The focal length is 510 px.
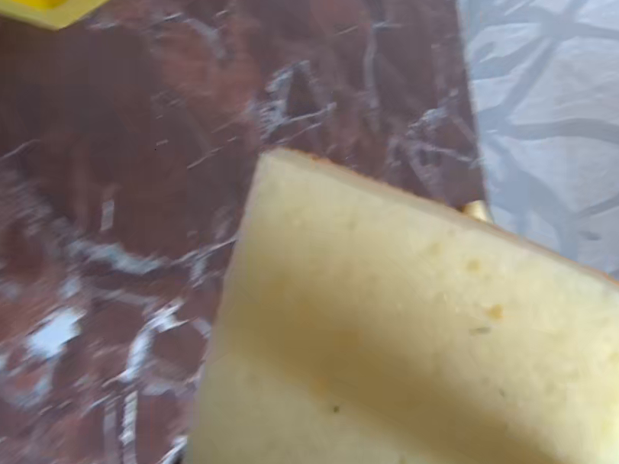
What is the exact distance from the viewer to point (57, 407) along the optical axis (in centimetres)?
23.5

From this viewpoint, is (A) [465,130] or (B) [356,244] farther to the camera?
(A) [465,130]

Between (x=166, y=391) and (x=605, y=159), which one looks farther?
(x=605, y=159)

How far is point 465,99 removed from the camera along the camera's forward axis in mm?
659

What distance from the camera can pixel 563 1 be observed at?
661 mm

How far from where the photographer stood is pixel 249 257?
0.242ft

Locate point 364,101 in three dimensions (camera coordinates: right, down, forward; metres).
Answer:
(0.051, -0.111, 0.454)

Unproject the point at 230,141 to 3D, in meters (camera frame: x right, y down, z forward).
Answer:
(-0.047, -0.054, 0.325)

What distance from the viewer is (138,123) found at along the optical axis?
0.906ft

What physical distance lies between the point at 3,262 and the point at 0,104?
0.201 ft

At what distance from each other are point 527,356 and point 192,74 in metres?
0.278

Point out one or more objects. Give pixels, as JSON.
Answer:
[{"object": "yellow sponge", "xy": [411, 391]}]

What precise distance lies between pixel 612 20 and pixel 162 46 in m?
0.617

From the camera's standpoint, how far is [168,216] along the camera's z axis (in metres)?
0.285

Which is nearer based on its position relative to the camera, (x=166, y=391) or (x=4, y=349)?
(x=4, y=349)

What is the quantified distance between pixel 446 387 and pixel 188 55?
0.913 feet

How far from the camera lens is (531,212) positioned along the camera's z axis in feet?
2.331

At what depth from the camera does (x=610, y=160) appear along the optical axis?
25.21 inches
